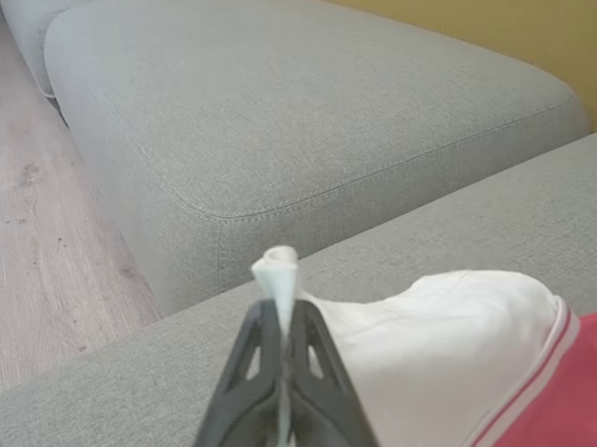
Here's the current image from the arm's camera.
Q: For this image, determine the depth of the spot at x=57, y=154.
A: It's roughly 53.7 inches from the lens.
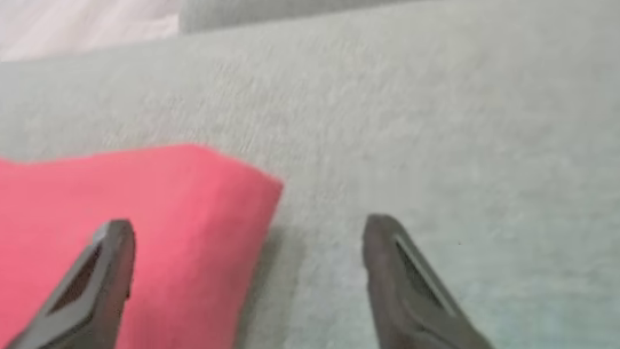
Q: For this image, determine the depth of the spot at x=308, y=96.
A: It's roughly 8.5 inches from the lens.
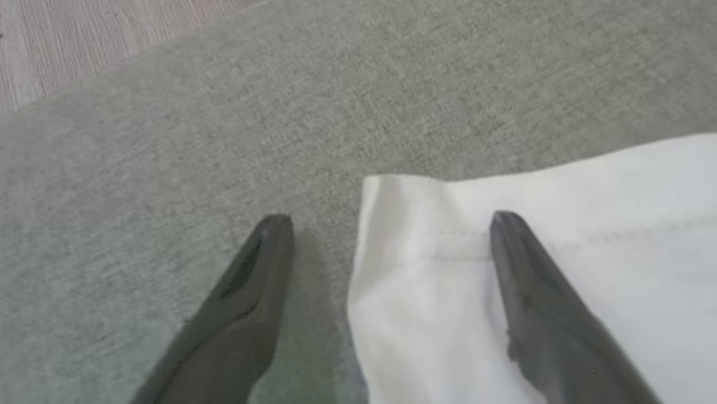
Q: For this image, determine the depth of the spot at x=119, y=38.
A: It's roughly 22.6 inches from the lens.
